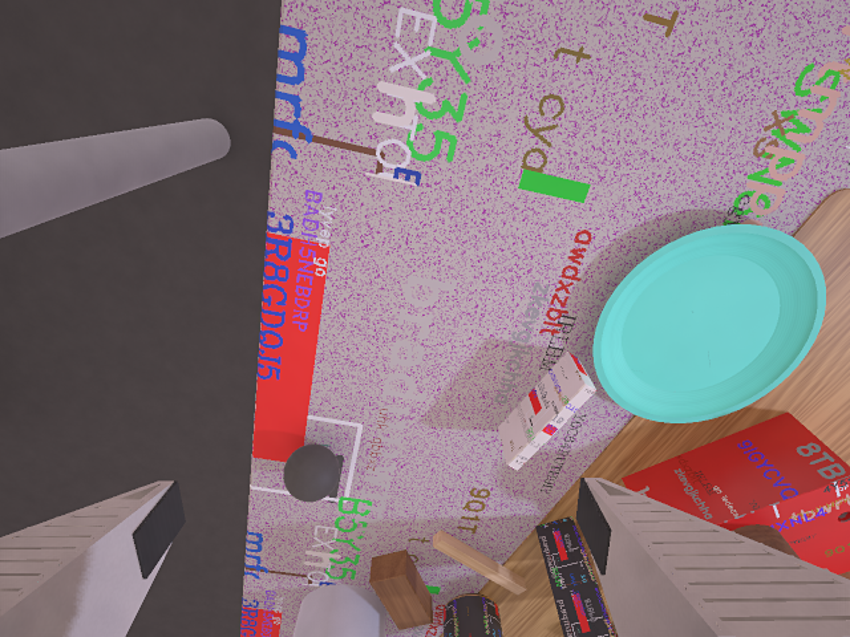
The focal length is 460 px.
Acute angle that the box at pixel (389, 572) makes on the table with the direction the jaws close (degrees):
71°
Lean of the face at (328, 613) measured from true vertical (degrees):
1°
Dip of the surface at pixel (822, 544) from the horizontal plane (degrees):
0°
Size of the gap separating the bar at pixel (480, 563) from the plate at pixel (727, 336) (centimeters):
18.3 cm
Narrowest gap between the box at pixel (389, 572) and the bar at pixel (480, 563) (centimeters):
2.9 cm
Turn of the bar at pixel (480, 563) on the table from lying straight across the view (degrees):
41°
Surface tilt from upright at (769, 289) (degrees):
89°
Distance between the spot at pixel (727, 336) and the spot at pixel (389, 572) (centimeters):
31.6 cm
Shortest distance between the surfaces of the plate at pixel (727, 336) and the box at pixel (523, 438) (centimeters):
0.7 cm
